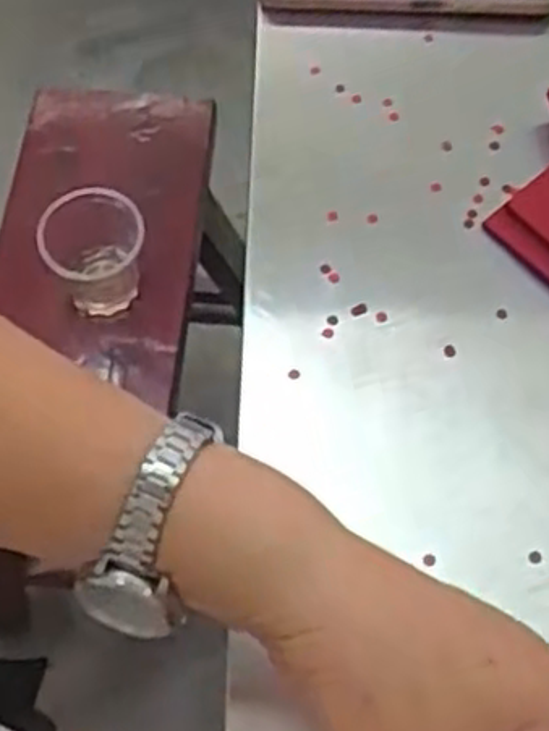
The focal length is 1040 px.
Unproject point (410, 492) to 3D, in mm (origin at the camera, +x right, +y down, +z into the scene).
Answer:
(56, 52, 436)

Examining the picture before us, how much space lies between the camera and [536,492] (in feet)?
1.431

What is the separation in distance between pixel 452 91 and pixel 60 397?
0.303m

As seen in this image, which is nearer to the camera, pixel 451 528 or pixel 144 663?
pixel 451 528

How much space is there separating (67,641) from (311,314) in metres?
0.837

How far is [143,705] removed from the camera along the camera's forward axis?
118.4 centimetres

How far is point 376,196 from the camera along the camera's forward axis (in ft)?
1.613

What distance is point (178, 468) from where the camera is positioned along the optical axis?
296 millimetres

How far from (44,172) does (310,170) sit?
0.401m

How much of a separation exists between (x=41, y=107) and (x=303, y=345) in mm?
508

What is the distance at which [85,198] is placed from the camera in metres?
0.731

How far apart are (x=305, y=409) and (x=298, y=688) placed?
0.173 metres

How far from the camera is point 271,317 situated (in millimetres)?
468

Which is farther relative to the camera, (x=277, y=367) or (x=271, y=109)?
(x=271, y=109)

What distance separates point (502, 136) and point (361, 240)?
0.315 ft

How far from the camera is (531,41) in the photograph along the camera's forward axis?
53.8cm

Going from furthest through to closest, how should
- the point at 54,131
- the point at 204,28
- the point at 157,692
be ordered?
the point at 204,28, the point at 157,692, the point at 54,131

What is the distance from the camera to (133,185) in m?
0.814

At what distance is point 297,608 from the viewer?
288 millimetres

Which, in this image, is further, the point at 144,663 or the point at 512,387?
the point at 144,663

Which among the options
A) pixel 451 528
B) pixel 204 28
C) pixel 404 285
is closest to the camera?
pixel 451 528

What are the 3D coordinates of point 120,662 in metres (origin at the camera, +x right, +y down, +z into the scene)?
(-0.169, 0.324, 1.195)

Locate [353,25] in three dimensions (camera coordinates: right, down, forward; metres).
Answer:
(0.042, -0.181, 0.536)
